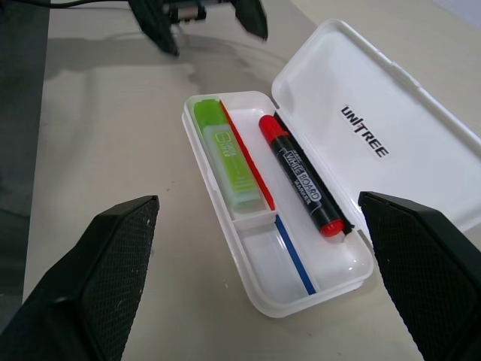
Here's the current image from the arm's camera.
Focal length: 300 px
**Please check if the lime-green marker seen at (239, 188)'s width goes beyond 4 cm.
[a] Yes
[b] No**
b

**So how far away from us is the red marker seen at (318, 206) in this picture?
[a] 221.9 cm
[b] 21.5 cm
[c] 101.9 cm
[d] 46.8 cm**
b

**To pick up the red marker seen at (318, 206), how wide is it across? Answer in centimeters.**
1.7 cm

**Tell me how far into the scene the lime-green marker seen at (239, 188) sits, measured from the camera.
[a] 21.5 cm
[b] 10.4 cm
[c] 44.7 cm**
a

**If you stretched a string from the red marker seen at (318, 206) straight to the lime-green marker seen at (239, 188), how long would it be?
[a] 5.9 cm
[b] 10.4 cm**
a

